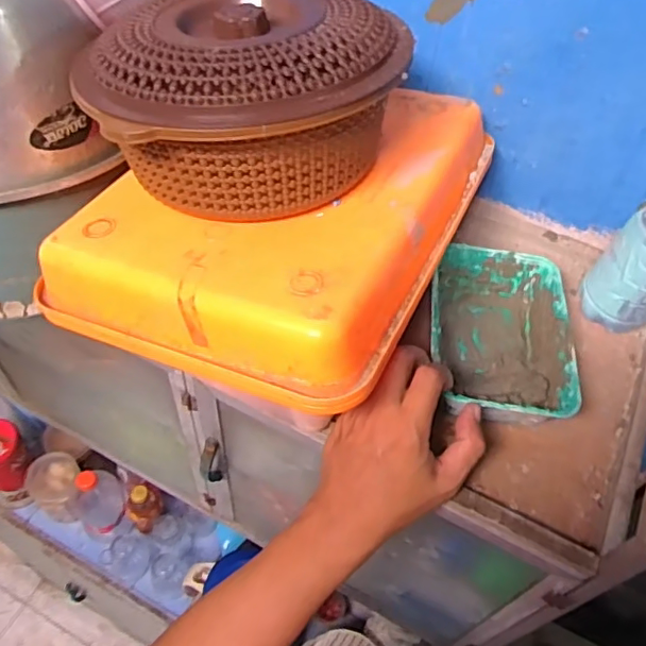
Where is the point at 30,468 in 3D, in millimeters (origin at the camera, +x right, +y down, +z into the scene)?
(-534, 265, 1086)

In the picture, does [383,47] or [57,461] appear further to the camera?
[57,461]

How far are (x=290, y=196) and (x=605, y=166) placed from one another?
32.2 centimetres

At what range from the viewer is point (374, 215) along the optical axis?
419mm

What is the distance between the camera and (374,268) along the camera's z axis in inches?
15.07

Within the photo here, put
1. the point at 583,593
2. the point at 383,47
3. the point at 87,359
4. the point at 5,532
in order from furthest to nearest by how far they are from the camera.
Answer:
1. the point at 5,532
2. the point at 87,359
3. the point at 583,593
4. the point at 383,47

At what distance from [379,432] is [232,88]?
0.24 metres

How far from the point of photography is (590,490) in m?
0.46

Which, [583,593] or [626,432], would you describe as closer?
[583,593]

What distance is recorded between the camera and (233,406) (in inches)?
19.85

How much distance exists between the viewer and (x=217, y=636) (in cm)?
41.3

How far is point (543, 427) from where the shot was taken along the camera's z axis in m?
0.48

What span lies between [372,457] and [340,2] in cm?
31.4

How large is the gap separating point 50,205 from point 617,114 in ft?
1.55

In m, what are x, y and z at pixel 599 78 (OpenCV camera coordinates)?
(0.229, -0.202, 0.492)

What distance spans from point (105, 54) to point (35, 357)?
1.382 feet

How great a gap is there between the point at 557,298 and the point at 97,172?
15.71 inches

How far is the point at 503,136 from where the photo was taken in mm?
566

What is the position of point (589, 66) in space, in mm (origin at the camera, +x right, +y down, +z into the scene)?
(219, -211, 489)

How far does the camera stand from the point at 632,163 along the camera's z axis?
53.0 cm

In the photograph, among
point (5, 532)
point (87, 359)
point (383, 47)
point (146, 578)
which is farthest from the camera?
point (5, 532)

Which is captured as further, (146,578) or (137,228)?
(146,578)

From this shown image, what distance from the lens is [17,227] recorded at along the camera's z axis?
0.46 metres
